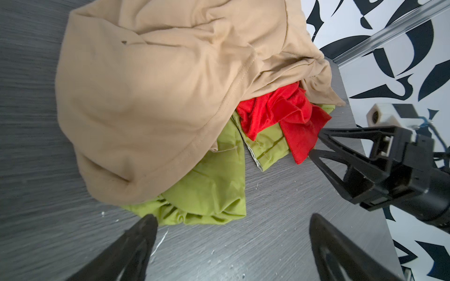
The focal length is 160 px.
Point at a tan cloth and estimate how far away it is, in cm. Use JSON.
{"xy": [161, 64], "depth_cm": 12.6}
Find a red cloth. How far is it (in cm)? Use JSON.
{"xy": [285, 106], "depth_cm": 22.8}
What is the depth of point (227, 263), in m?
0.185
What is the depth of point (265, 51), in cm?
19.3
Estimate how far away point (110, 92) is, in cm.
11.7
